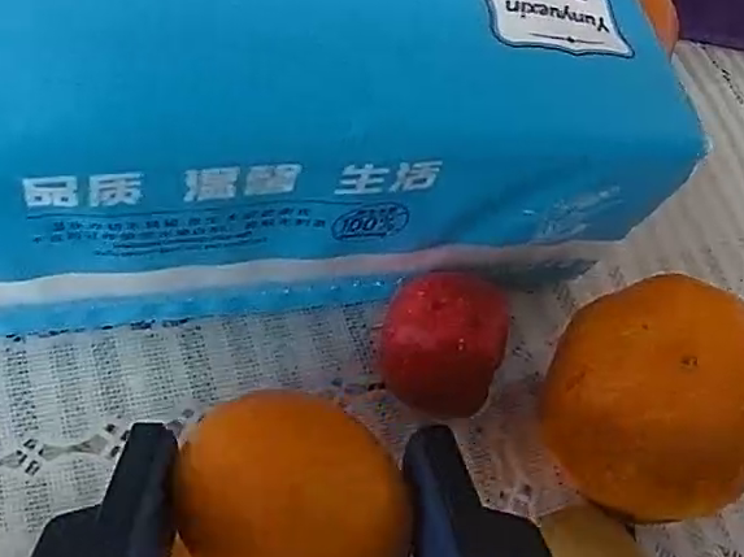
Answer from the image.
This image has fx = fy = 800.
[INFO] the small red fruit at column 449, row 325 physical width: 2.1 centimeters
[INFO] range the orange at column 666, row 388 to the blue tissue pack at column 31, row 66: 10.3 centimeters
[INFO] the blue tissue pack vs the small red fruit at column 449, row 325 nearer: the blue tissue pack
